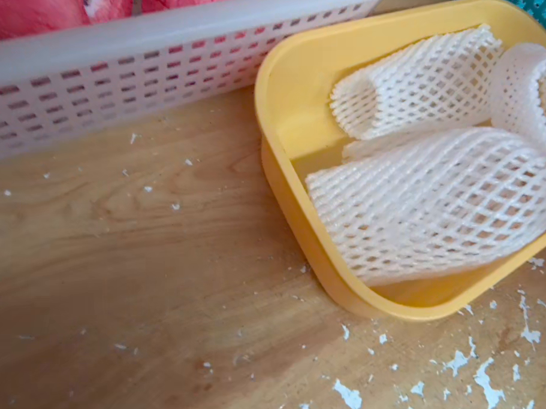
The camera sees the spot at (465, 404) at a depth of 22.5 centimetres.
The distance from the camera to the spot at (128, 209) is 24.6 centimetres.
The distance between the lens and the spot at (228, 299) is 23.3 centimetres.
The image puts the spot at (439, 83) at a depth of 25.0 centimetres.
